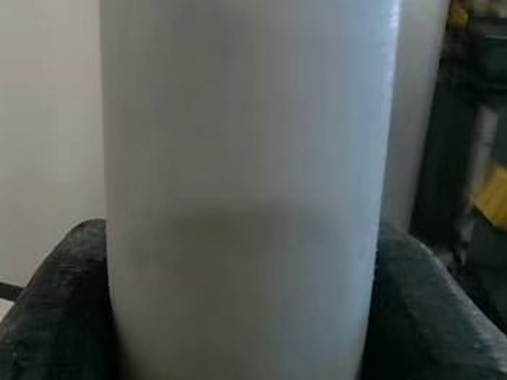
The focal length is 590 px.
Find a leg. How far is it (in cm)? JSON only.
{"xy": [246, 187], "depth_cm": 5.8}
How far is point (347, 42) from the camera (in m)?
0.057
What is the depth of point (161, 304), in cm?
6.2
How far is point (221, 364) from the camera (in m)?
0.061
